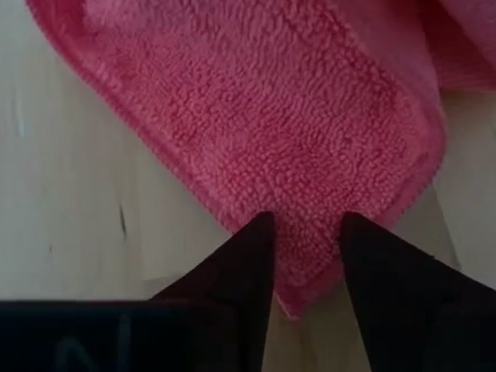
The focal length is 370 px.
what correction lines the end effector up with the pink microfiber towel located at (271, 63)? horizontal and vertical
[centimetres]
left: 1.3, up: 4.7
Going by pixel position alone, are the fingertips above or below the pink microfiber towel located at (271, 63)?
below
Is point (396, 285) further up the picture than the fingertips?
no
